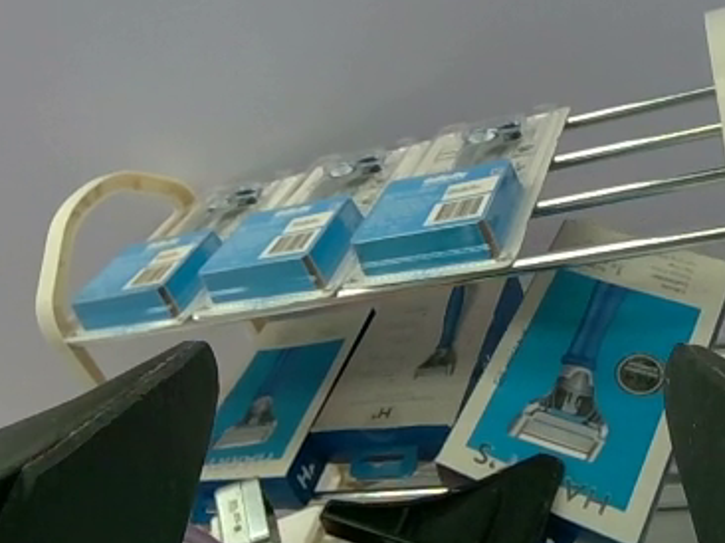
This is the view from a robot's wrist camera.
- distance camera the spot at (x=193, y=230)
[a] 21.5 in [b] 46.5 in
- [a] 21.5 in
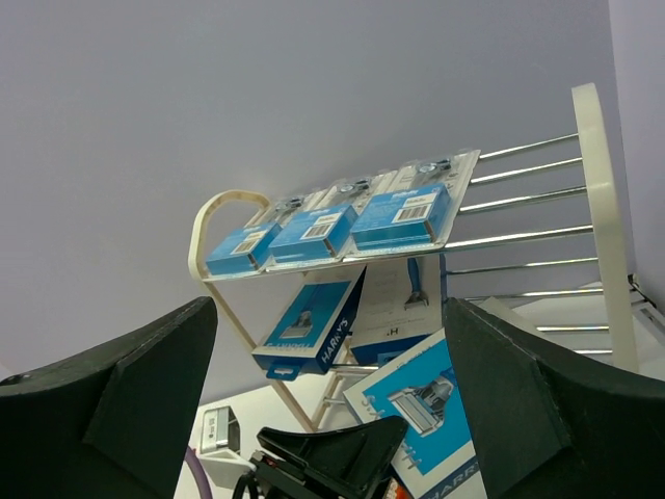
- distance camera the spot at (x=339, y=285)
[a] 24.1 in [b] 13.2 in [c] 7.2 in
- [a] 24.1 in
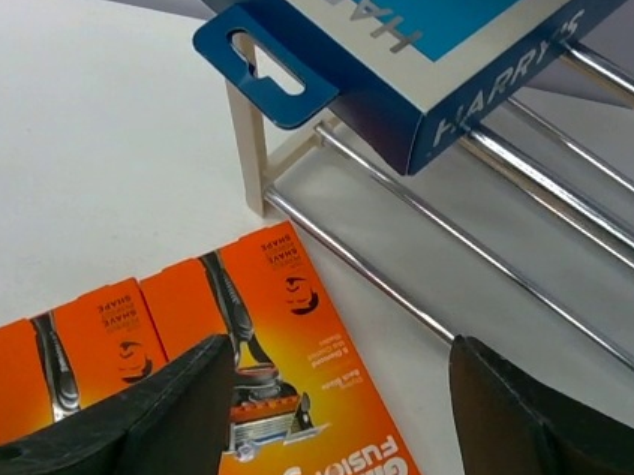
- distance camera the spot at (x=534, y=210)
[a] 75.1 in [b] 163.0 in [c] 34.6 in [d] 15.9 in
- [d] 15.9 in
